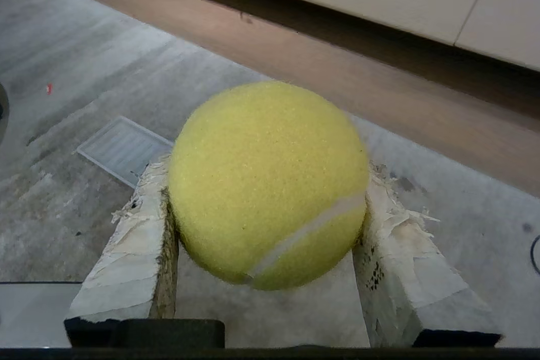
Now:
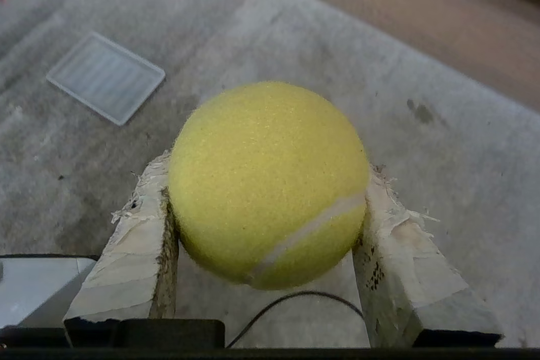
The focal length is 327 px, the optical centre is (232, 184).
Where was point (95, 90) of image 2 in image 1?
[118, 161]
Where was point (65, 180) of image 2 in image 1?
[82, 236]
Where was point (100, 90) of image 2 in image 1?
[122, 161]
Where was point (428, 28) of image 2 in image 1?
[401, 116]
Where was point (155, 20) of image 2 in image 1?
[173, 108]
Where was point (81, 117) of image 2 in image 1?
[103, 183]
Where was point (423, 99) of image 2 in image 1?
[403, 172]
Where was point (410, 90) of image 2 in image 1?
[391, 164]
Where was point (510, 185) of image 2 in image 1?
[492, 245]
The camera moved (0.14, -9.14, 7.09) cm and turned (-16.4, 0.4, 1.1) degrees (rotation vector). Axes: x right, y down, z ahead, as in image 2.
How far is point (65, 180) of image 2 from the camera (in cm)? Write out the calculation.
Match in image 1: (82, 236)
Lens distortion: small
With the camera's turn undone = (82, 236) rotated by (16.4, -0.4, -1.1) degrees = (80, 145)
Shift in y = 145 − 180 = -35 px
Pixels from centre = 145 − 184 = -39 px
Depth = (focal length × move down − pixels from centre × move ahead) / shift = (327 × (-9.14) − (-39) × 7.09) / (-35) = (-2988.78 − (-276.51)) / (-35) = -2712.27 / (-35) = 77.5 cm
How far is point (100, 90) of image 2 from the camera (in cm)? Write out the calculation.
Match in image 1: (122, 161)
Lens distortion: small
With the camera's turn undone = (122, 161) rotated by (16.4, -0.4, -1.1) degrees = (111, 64)
Shift in y = 64 − 90 = -26 px
Pixels from centre = 64 − 184 = -120 px
Depth = (focal length × move down − pixels from centre × move ahead) / shift = (327 × (-9.14) − (-120) × 7.09) / (-26) = (-2988.78 − (-850.8)) / (-26) = -2137.98 / (-26) = 82.2 cm
